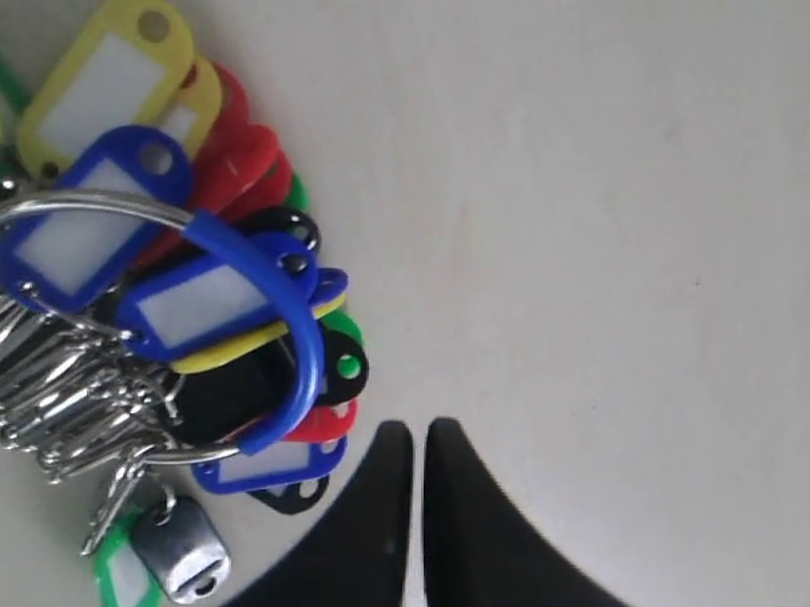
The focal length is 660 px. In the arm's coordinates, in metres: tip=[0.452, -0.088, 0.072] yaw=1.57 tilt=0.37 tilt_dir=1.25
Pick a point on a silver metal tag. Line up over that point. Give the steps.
Silver metal tag: pixel (181, 554)
Spot straight below the gripper: (342, 318)
Error right in the image ≈ -0.048 m
Error up in the image ≈ -0.074 m
Image right, in the arm's axes = (cos(yaw), sin(yaw)) = (cos(1.57), sin(1.57)) = (0.001, 1.000)
Image up, in the arm's axes = (-sin(yaw), cos(yaw)) = (-1.000, 0.001)
Move = error right × image right + error up × image up = -0.048 × (0.001, 1.000) + (-0.074) × (-1.000, 0.001) = (0.074, -0.048) m
Goal = tip + move = (0.452, -0.088) + (0.074, -0.048) = (0.526, -0.136) m
Distance to move = √(0.074² + (-0.048)²) = 0.088 m
Lined up to begin with (within 0.02 m)? 0.088 ≥ 0.02, so no
